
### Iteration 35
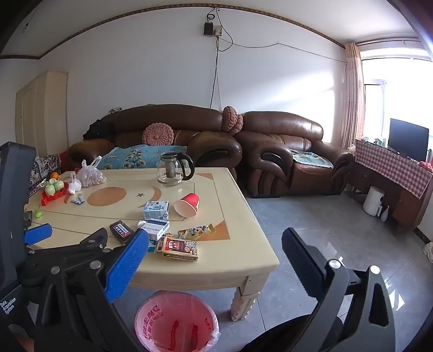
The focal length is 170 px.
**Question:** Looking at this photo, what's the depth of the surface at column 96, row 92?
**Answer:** 5.9 feet.


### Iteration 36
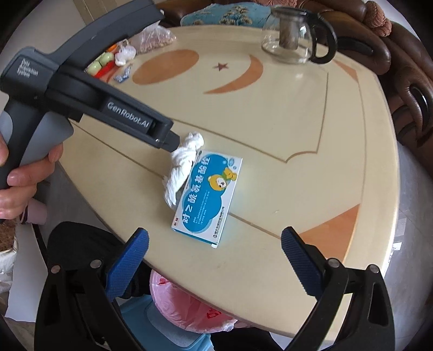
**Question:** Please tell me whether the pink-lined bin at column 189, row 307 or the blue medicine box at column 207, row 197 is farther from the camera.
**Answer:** The pink-lined bin.


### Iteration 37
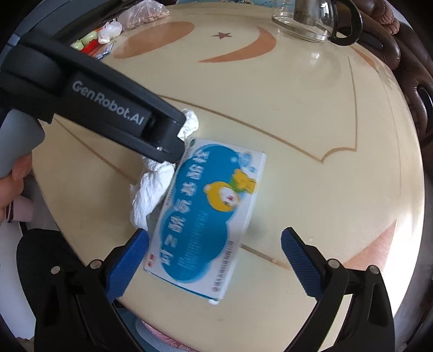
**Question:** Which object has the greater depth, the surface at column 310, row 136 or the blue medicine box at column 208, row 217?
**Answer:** The surface at column 310, row 136.

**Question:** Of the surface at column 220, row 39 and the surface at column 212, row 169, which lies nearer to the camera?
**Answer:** The surface at column 212, row 169.

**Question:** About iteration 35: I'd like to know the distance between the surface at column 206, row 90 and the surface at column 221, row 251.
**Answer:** 7.0 feet.


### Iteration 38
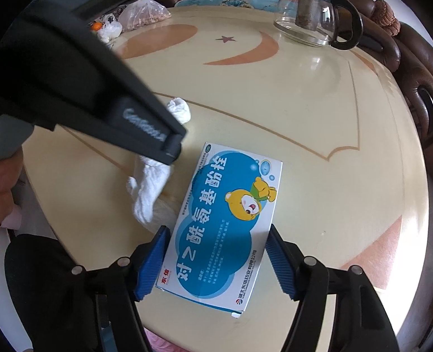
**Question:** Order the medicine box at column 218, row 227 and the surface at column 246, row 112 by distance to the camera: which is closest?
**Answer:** The medicine box at column 218, row 227.

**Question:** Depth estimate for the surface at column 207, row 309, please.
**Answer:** 0.4 feet.

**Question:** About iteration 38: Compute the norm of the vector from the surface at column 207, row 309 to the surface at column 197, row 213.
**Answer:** 0.3 feet.

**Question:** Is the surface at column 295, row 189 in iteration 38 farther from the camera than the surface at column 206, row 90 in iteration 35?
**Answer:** No.

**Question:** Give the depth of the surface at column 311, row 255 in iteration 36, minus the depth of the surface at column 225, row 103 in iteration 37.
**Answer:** -0.3 feet.

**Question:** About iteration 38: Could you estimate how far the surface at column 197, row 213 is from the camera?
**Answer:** 0.3 feet.

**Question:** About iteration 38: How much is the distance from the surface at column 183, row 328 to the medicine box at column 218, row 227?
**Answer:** 0.3 feet.

